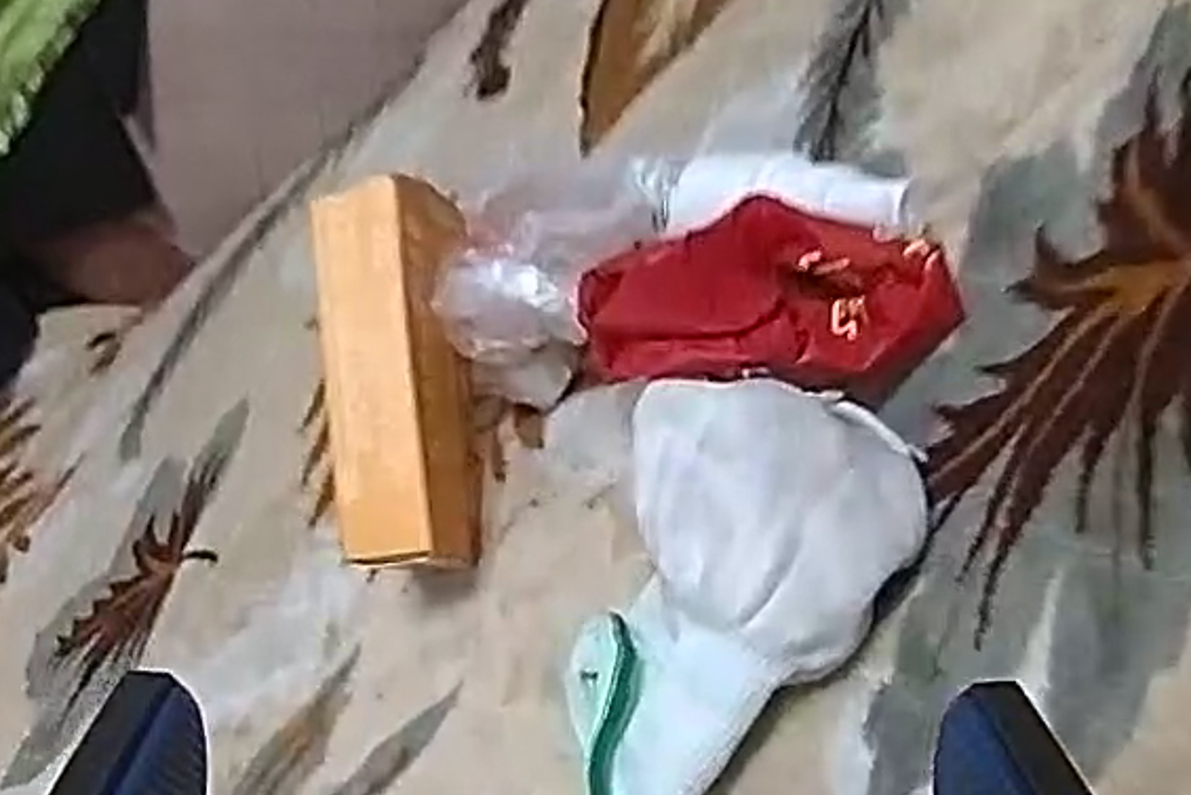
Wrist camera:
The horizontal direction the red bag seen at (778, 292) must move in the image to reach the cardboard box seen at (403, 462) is left.
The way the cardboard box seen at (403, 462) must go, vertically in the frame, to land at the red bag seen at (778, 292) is up.
